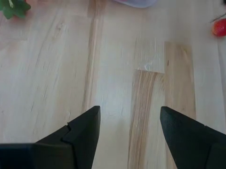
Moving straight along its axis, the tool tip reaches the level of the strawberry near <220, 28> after 14.6 cm.
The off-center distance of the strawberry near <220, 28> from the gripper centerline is 14.4 cm right.
